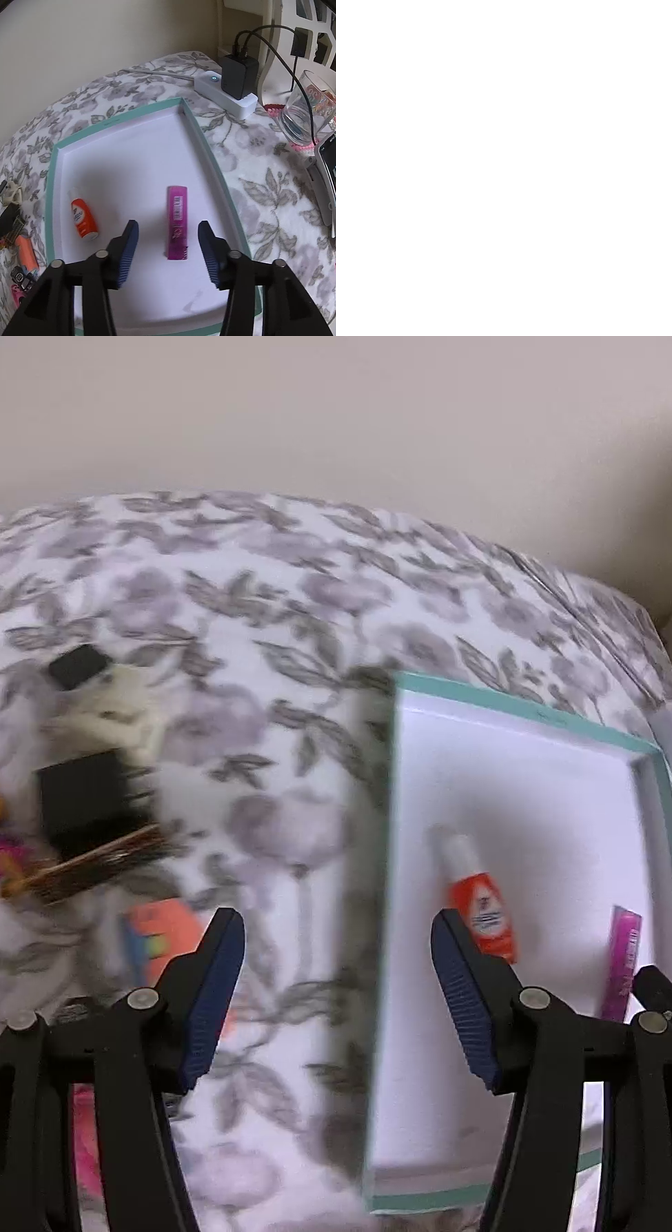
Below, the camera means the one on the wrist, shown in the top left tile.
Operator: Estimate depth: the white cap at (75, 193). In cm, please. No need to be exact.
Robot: 19
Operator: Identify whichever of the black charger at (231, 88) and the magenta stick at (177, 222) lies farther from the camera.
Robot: black charger
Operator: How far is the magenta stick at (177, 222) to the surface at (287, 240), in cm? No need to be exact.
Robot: 14
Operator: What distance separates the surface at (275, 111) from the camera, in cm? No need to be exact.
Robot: 24
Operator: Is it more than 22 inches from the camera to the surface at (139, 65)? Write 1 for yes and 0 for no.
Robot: 0
